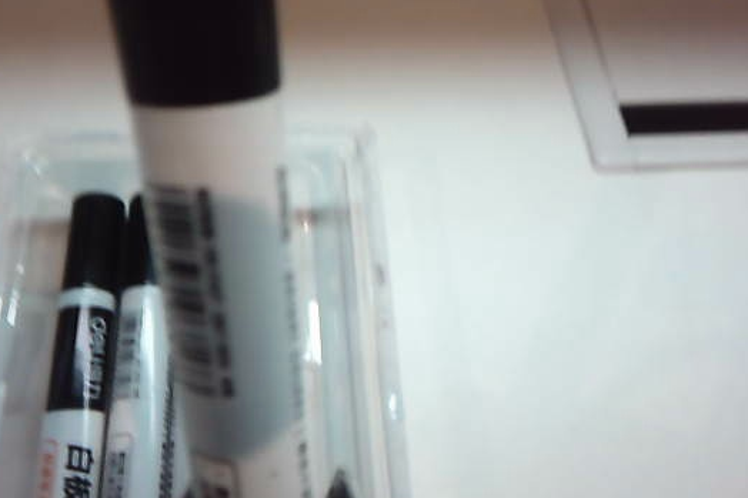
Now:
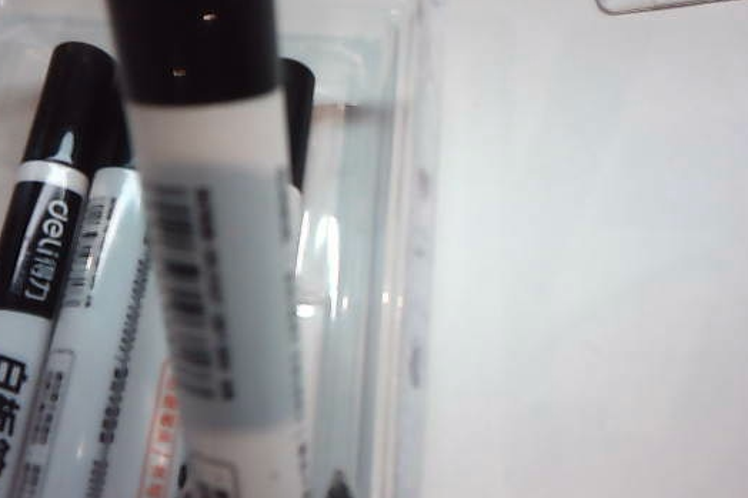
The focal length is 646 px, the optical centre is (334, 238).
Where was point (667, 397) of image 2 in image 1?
[632, 482]
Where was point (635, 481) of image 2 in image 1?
out of view
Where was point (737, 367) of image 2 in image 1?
[685, 464]
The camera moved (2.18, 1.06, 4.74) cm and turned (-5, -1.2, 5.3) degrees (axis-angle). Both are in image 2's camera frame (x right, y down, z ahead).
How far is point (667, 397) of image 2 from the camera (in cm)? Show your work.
In image 1: (632, 482)
Lens distortion: small
Without the rotation = (632, 482) rotated by (5, 1.2, -5.3) degrees = (659, 393)
Shift in x = 659 - 667 = -8 px, too small to triangulate
Depth by eye ~ 13.3 cm
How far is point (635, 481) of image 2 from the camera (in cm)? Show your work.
In image 1: out of view, so can't triangulate
Depth by eye ~ 12.7 cm
